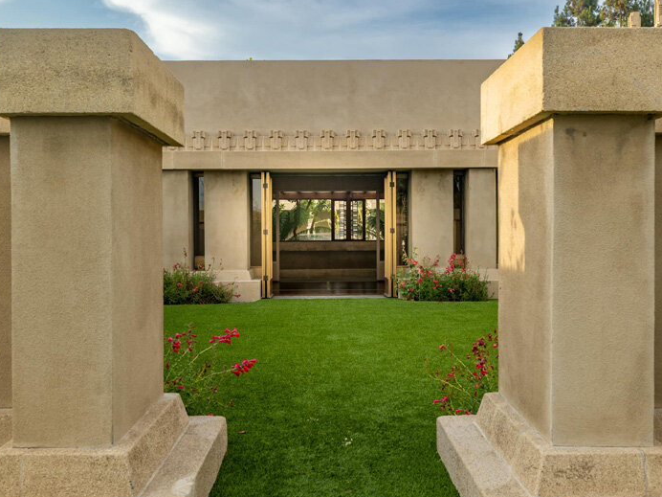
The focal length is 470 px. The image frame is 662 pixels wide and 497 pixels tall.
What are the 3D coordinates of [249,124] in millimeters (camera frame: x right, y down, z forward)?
(-1950, -2967, 11293)

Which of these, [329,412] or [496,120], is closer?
[496,120]

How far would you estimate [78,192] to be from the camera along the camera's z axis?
77.0 inches

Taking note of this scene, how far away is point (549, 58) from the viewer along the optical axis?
1899 mm

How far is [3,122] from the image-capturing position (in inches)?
92.9

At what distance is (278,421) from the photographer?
3.67 m

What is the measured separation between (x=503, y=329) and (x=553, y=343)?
2.05 feet

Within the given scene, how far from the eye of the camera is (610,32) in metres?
1.91

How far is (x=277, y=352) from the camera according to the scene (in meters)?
5.84

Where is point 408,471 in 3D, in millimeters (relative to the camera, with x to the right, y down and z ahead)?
(472, 1349, 2841)

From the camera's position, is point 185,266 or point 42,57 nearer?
point 42,57

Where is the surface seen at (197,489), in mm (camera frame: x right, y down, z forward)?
(-621, 1123, 2196)

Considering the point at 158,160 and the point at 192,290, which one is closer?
the point at 158,160

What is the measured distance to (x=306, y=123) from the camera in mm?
11313

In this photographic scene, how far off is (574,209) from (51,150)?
85.7 inches

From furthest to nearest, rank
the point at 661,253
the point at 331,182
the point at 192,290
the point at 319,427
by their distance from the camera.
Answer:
the point at 331,182, the point at 192,290, the point at 319,427, the point at 661,253

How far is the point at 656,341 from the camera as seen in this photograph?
2.43 metres

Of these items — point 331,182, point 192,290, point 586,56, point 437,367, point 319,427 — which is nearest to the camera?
point 586,56

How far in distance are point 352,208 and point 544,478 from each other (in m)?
16.4

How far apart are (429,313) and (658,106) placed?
6.98 meters

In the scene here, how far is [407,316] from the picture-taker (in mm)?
8357

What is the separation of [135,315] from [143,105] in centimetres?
96

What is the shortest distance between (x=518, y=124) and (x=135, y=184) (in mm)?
1806
